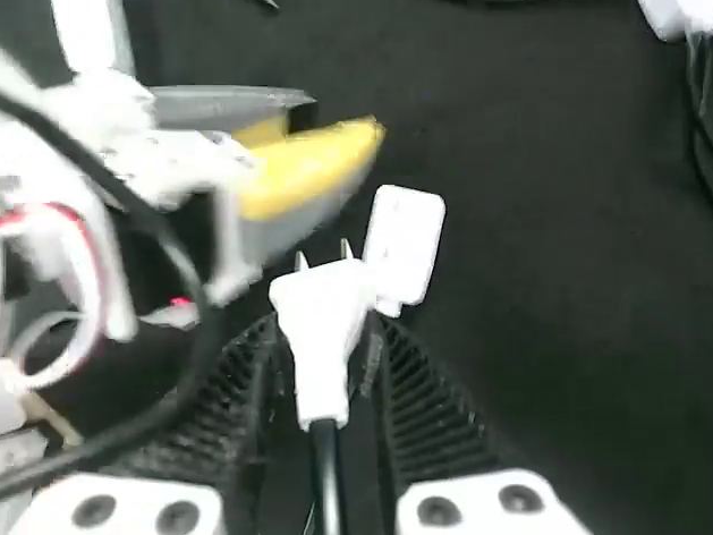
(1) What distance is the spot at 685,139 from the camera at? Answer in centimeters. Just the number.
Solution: 25.5
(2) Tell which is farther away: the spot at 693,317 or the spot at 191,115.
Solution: spot at 693,317
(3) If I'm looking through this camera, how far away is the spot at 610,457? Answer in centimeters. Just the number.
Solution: 24.1
